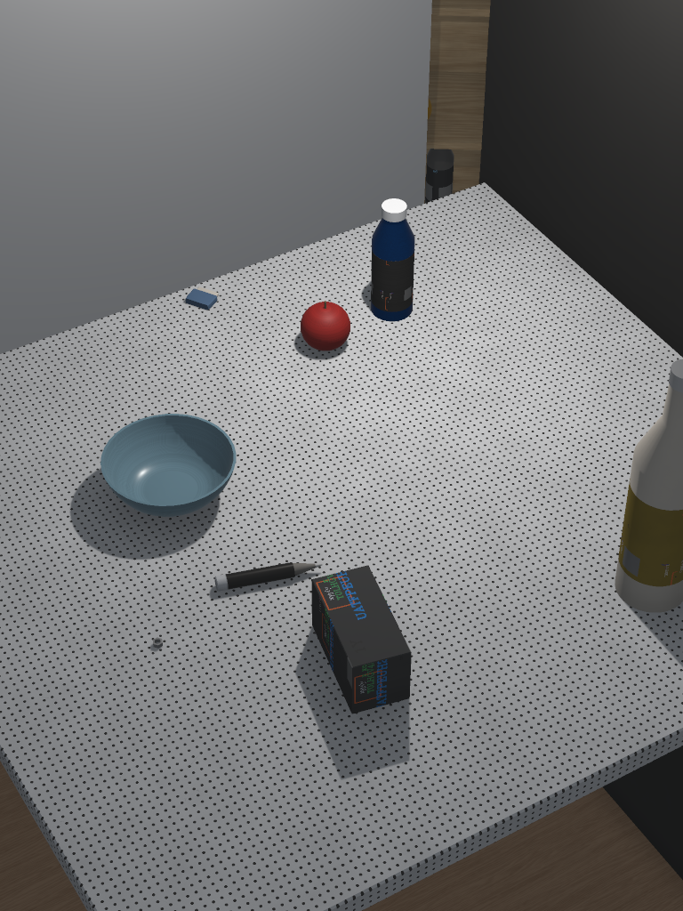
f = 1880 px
How far from the surface at [379, 606] is the bottle near [392, 263]?
0.54 m
Need depth of the bottle near [392, 263] from the camera.
2.26 m
Which is nearest the camera out of the marker near [261, 575] and the plug near [202, 298]?
the marker
